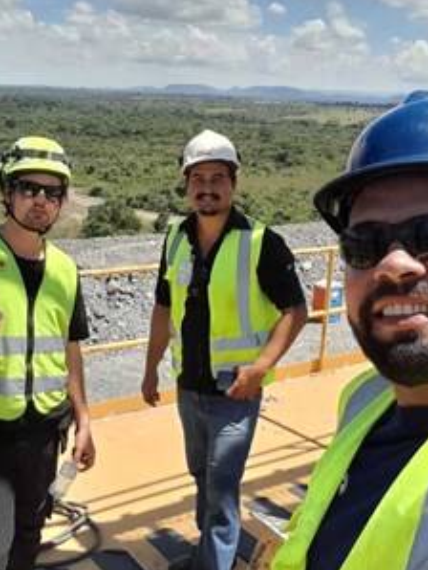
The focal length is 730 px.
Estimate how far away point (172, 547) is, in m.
4.250
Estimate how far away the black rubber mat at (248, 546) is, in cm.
423.0
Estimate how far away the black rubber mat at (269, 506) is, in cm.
470.7
